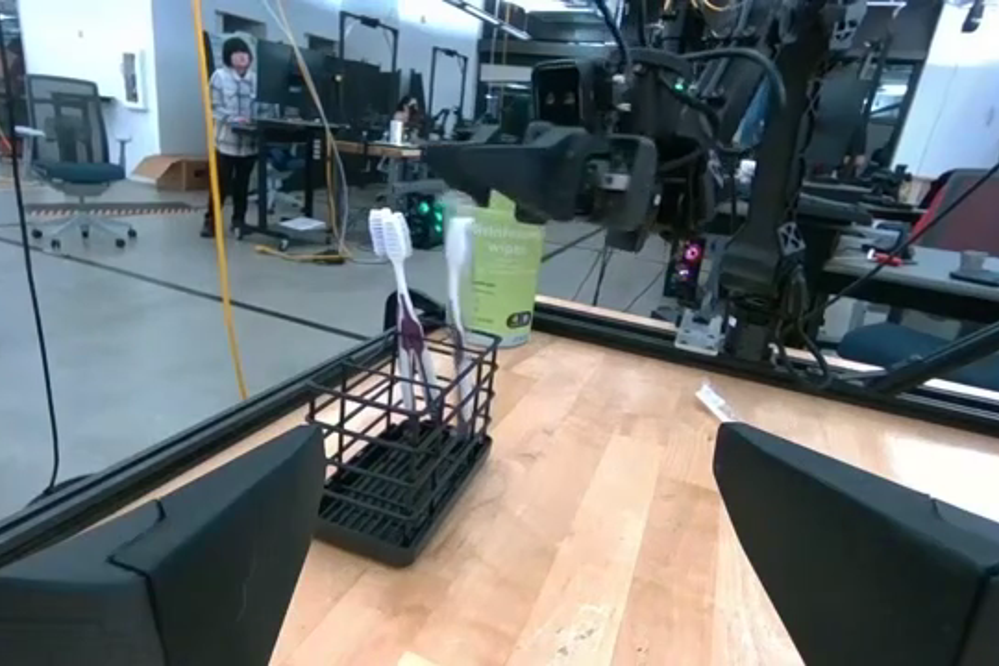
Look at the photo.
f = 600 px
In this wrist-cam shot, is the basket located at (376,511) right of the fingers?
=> No.
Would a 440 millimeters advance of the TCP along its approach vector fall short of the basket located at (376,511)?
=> No.
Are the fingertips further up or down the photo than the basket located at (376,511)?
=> Up.
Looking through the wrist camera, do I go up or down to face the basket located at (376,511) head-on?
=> Down.
